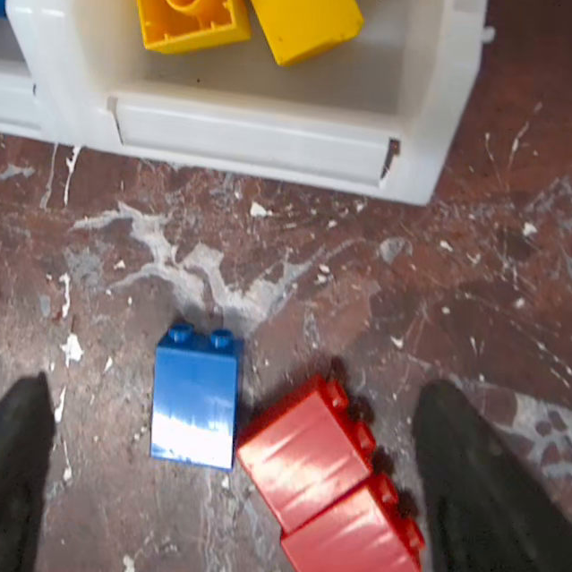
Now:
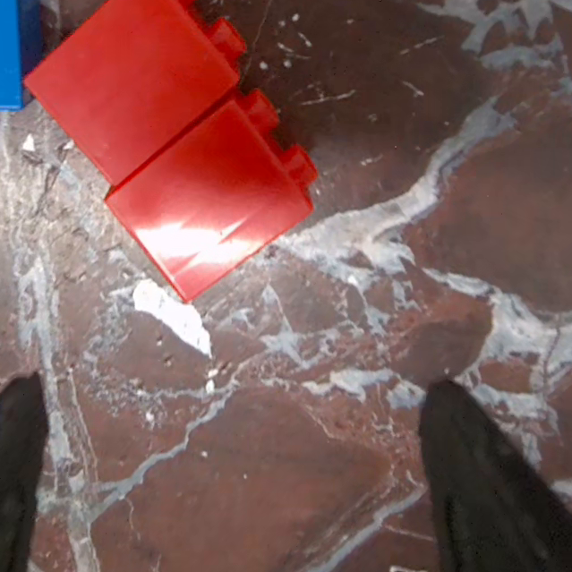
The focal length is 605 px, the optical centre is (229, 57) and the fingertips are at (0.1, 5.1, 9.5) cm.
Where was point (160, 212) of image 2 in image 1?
[315, 557]
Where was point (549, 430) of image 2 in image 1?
out of view
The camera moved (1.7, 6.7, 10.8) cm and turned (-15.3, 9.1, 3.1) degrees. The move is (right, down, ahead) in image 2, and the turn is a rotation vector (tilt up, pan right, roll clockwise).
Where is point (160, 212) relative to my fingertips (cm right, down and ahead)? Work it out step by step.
Match in image 1: (315, 557)
Lens distortion: small, but non-square pixels can throw off triangulation
Estimated depth ~ 14.2 cm
Right of the camera ~ -1.6 cm
Down from the camera ~ 3.4 cm
Offset = (right, down, depth) - fingertips = (-1.6, 3.4, 14.2) - (0.1, 5.1, 9.5) = (-1.7, -1.7, 4.7) cm
Would the fingertips close on that exact spot? no
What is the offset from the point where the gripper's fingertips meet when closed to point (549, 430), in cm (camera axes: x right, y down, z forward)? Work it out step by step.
Match in image 1: out of view, so can't triangulate
Estimated depth ~ 16.8 cm
Right of the camera ~ 8.9 cm
Down from the camera ~ 9.7 cm
Offset = (right, down, depth) - fingertips = (8.9, 9.7, 16.8) - (0.1, 5.1, 9.5) = (8.8, 4.6, 7.3) cm
Would the fingertips close on that exact spot? no
